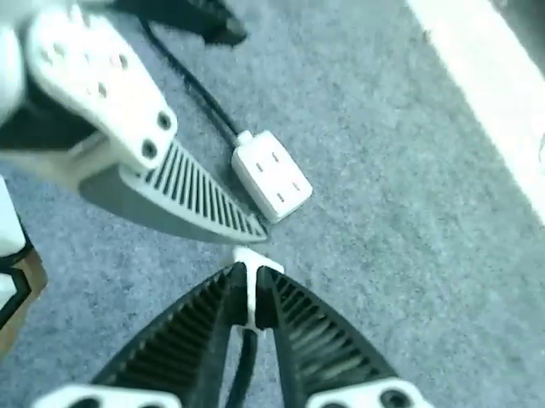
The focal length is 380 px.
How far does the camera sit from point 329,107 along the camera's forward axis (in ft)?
0.885

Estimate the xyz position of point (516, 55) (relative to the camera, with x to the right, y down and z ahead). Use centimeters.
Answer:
(19.7, -12.5, 32.3)

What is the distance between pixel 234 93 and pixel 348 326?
19.7 centimetres

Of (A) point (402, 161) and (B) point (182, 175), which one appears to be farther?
(A) point (402, 161)

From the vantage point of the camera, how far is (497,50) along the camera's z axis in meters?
0.320

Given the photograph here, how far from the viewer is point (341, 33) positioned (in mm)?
288

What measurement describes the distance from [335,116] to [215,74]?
0.086 metres

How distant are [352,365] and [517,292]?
0.766ft

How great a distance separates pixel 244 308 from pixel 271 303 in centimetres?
1.3

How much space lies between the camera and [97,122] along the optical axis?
3.65 inches

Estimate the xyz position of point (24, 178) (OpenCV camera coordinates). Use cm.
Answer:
(-14.5, -1.4, 21.6)

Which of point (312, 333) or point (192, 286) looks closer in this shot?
point (312, 333)

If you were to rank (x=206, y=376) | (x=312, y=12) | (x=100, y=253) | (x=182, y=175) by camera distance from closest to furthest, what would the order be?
(x=206, y=376) → (x=182, y=175) → (x=100, y=253) → (x=312, y=12)

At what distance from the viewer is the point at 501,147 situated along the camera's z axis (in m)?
0.295

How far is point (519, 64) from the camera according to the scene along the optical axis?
0.321 m

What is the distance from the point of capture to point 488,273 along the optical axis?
0.264 meters

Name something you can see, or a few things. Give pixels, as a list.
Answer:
- white two-prong plug [245,257]

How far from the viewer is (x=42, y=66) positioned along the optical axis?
0.271 feet
